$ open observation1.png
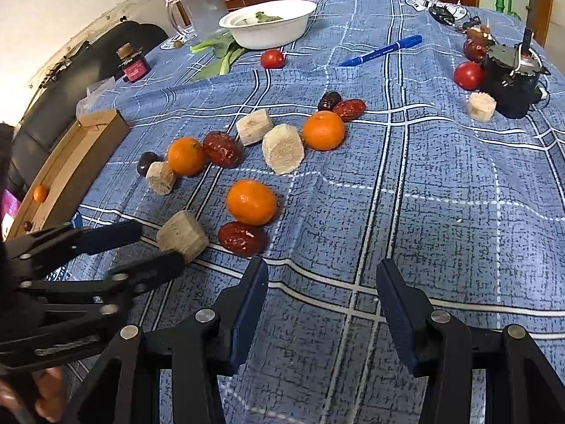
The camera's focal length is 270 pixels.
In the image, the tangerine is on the left.
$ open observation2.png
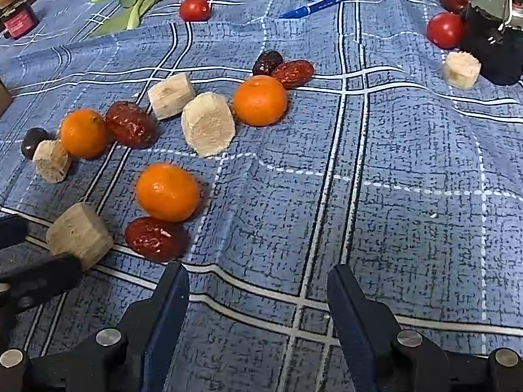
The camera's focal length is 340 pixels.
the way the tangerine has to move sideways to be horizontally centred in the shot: right.
